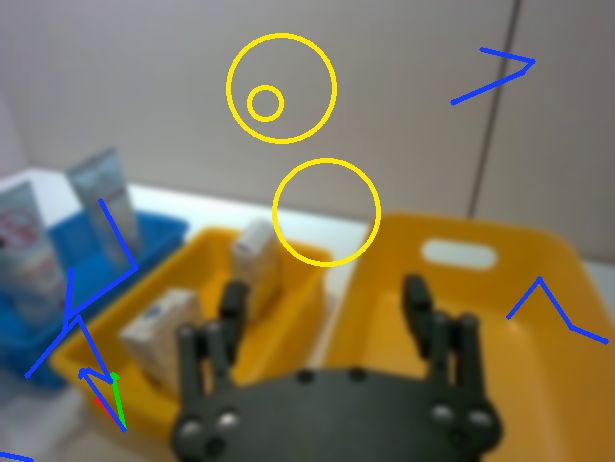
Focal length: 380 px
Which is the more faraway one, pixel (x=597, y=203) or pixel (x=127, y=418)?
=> pixel (x=597, y=203)
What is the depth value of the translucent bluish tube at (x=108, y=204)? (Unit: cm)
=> 45.2
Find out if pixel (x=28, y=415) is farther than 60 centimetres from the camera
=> no
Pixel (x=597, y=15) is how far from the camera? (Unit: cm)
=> 41.0
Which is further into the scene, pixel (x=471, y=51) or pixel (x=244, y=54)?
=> pixel (x=244, y=54)
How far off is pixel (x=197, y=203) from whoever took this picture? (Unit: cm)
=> 70.9
